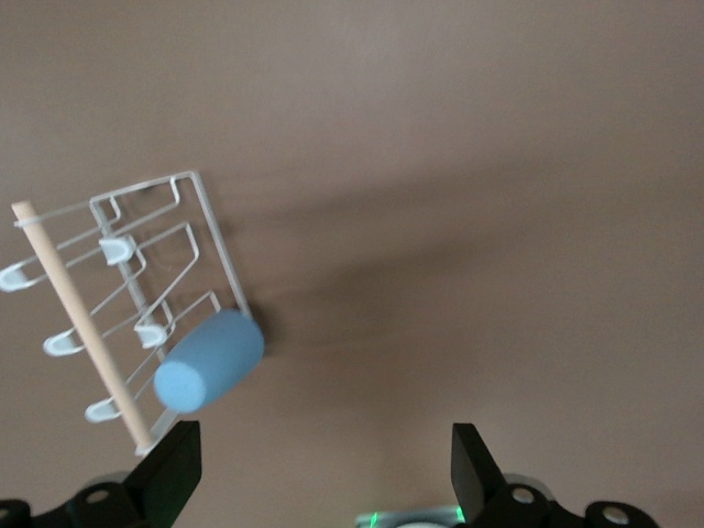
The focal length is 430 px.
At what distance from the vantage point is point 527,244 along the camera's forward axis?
481mm

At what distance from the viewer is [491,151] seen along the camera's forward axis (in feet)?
1.466

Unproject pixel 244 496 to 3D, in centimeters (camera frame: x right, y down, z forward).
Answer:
(-17.0, 34.9, 64.9)

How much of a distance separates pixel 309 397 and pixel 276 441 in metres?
0.094

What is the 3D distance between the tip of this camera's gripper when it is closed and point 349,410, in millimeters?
434

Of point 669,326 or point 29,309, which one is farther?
point 29,309

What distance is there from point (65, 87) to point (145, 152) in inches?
3.98

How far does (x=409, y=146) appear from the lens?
1.477 feet

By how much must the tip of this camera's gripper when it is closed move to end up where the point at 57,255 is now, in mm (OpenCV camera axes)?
(-227, -73, 173)

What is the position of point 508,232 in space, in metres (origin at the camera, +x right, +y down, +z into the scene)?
(0.172, -0.041, 0.477)

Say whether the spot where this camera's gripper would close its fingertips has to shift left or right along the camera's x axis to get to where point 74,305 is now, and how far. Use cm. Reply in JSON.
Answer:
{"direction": "left", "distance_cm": 22.0}

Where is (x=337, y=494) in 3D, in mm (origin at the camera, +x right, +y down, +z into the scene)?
(-27, 338, 635)

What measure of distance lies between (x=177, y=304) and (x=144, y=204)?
0.129 m

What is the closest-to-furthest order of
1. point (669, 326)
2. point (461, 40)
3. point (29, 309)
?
point (461, 40) → point (669, 326) → point (29, 309)

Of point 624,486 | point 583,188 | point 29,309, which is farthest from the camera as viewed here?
point 624,486

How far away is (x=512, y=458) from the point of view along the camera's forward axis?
59.1 cm

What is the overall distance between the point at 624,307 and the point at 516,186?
20.2cm

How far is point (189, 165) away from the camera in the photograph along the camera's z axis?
1.544 ft

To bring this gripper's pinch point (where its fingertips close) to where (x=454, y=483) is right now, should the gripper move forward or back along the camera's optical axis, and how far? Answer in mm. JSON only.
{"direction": "back", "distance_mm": 21}

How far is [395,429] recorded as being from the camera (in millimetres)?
585

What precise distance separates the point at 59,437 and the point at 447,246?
63.3 cm

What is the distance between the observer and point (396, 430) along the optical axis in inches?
23.04

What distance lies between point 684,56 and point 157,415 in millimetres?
735

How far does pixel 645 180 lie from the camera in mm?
448

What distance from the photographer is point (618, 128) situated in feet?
1.414

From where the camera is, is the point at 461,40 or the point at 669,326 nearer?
the point at 461,40

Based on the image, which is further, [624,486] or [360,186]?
[624,486]
